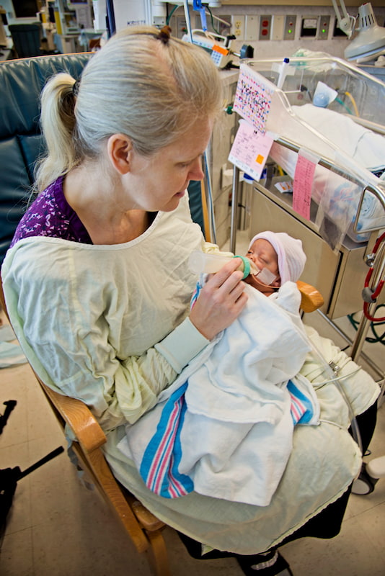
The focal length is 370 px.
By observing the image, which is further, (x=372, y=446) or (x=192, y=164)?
(x=372, y=446)

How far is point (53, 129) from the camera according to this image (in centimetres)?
82

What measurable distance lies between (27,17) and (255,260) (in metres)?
7.36

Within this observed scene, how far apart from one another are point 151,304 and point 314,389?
0.51 meters

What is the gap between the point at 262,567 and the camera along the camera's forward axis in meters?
1.11

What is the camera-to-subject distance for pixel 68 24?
5.48 m

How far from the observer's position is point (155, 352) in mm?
924

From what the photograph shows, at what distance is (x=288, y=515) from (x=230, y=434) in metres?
0.24

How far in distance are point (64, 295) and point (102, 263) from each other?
0.12m

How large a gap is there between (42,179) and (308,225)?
114 cm

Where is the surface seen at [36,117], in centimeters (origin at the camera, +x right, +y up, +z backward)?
(-56, 61, -132)

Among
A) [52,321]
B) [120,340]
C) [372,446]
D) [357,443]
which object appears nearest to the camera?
[52,321]

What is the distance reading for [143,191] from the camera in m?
0.76

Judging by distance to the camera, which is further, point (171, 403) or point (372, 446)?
point (372, 446)

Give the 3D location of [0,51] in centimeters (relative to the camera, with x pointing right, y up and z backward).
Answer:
(-269, 332, -516)

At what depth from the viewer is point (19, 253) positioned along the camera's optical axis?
2.49 feet

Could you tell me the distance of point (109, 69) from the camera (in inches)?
26.3

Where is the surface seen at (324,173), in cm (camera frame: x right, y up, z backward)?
(51, 44, -142)

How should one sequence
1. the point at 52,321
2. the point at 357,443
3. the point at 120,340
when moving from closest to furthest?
the point at 52,321 → the point at 120,340 → the point at 357,443

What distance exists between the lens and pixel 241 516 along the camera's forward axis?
32.3 inches

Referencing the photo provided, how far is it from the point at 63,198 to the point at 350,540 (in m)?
1.39

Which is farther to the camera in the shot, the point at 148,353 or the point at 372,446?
the point at 372,446

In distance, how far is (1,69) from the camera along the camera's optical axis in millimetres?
1246
